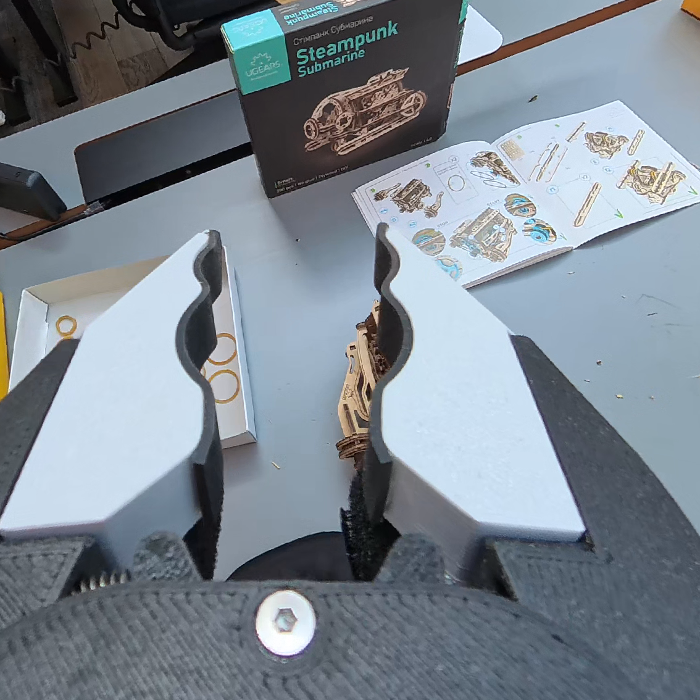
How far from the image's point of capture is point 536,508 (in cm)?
7.1

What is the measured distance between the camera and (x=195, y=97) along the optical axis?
54.9 centimetres

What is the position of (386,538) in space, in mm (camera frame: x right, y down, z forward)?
(21, 111, 335)

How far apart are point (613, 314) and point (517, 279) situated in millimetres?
77

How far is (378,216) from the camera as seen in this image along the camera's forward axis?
1.539ft

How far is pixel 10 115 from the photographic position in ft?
5.131

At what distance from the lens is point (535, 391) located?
3.40 inches

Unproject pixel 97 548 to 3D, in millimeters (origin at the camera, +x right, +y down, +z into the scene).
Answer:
(-32, 24, 65)

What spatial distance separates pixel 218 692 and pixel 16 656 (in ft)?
0.066

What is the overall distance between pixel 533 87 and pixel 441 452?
22.96 inches

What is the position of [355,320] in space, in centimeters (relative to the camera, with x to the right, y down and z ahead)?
(0.3, -3.1, 43.1)

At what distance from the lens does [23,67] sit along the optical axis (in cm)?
170.3

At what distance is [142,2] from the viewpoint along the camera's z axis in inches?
42.95

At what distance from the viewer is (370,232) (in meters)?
0.465

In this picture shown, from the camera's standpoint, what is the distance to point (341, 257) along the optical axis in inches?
17.92
